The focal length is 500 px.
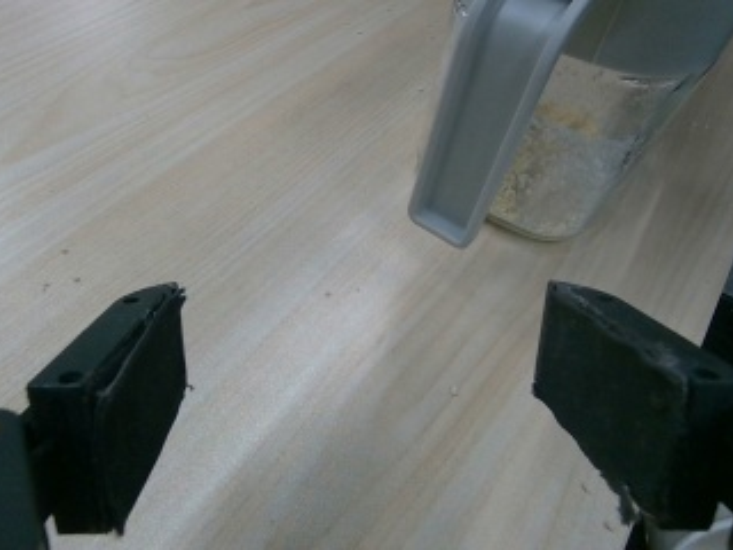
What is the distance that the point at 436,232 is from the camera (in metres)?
0.15

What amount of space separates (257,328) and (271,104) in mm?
117

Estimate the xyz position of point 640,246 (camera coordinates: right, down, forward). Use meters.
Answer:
(0.102, -0.011, 0.196)

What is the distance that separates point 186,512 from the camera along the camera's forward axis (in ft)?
0.41

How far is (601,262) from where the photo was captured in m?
0.19

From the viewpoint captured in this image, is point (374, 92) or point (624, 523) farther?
point (374, 92)

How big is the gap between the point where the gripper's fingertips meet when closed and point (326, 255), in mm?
67

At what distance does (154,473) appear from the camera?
0.13 meters

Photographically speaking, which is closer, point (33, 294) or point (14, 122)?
point (33, 294)

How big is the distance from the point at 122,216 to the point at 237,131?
0.06 meters

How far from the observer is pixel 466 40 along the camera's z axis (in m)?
0.12

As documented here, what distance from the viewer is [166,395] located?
0.276ft

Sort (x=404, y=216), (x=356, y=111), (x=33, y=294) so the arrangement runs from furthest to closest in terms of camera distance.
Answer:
(x=356, y=111), (x=404, y=216), (x=33, y=294)

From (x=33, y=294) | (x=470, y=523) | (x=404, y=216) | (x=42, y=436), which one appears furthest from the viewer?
(x=404, y=216)

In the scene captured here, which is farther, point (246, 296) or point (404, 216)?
point (404, 216)

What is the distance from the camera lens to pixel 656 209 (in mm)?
210

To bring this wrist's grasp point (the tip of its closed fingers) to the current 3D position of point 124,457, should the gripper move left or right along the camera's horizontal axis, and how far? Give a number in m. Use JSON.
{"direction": "left", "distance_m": 0.034}

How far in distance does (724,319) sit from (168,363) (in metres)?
0.42

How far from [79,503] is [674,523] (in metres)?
0.08

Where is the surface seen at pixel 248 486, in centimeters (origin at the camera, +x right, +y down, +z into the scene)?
(-3.1, 5.6, 12.9)

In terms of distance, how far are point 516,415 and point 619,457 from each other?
0.234ft

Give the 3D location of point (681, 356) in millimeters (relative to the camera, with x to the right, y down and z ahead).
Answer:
(44, 11, 73)

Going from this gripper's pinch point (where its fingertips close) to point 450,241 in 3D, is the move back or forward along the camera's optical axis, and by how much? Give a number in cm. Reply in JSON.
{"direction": "forward", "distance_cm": 3.9}

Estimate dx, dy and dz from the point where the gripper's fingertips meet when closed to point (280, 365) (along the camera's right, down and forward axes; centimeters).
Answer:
(-2.6, 2.0, 3.7)

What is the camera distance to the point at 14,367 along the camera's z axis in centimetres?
13.9

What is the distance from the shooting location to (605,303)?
8.9cm

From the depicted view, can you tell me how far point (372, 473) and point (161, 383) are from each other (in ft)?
0.24
